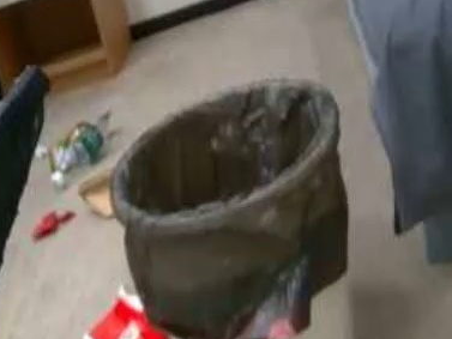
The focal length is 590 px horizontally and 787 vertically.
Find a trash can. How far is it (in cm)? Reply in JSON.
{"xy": [228, 270], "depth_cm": 53.1}
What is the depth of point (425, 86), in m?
0.664
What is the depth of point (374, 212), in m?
0.936
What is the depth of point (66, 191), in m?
1.343
